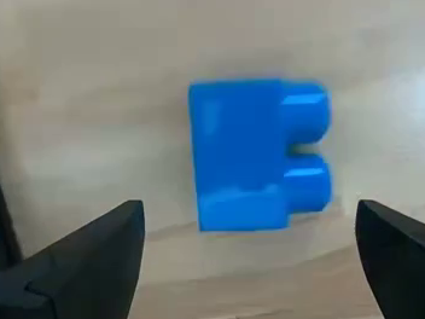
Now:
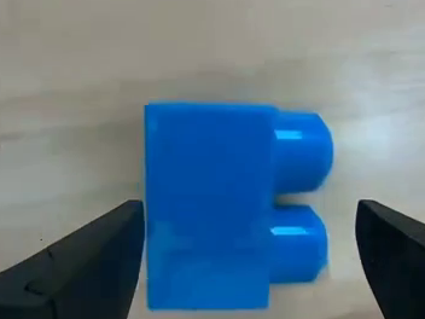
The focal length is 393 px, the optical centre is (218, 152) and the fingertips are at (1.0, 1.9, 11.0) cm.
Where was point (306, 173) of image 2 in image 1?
[309, 129]
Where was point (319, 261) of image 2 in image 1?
[326, 195]
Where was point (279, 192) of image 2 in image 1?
[290, 144]
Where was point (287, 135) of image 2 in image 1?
[294, 101]
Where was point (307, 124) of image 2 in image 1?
[308, 91]
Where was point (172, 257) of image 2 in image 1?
[214, 197]
